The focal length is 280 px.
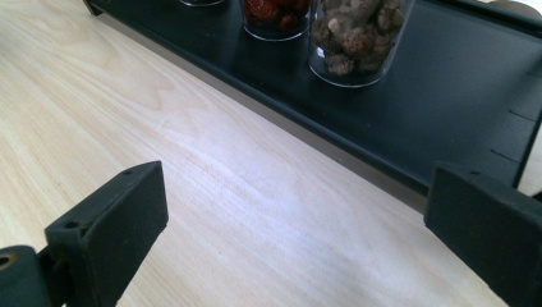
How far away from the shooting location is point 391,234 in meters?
0.16

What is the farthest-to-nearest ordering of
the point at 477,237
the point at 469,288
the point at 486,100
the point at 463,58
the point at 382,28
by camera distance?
1. the point at 463,58
2. the point at 486,100
3. the point at 382,28
4. the point at 469,288
5. the point at 477,237

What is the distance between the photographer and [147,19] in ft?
0.88

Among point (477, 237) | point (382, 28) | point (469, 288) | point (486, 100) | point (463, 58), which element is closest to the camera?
point (477, 237)

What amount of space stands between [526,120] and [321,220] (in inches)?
5.95

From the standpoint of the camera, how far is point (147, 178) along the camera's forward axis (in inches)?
3.23

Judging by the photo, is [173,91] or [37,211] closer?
[37,211]

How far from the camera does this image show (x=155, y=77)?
0.24m

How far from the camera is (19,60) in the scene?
0.26m

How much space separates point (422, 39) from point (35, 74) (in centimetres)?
34.0

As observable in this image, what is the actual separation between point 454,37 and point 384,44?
96 millimetres

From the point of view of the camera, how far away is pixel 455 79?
0.667ft

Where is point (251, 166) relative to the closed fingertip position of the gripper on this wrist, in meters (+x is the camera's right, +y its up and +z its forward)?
(-0.022, -0.003, 0.072)

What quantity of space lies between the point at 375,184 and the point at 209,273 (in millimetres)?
111

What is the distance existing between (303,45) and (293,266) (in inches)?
6.86

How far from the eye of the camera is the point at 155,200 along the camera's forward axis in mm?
87

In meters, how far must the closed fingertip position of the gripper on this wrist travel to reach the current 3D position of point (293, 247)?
0.06

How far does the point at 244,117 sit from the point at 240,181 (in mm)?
53

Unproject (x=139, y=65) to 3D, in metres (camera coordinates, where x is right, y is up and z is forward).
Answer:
(-0.117, 0.078, 0.247)

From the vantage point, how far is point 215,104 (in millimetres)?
217

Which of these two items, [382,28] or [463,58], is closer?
[382,28]

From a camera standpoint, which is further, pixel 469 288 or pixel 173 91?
pixel 173 91

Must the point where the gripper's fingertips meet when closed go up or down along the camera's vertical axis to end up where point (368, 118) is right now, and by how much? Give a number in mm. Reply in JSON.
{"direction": "up", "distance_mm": 30}

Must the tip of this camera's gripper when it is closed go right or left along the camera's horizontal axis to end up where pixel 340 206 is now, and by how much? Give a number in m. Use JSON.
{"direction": "right", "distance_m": 0.033}

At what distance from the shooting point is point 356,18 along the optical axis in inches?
6.46

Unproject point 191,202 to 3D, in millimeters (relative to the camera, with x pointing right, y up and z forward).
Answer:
(-49, -31, 173)

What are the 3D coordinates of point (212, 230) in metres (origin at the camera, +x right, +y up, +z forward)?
(-0.034, -0.045, 0.162)
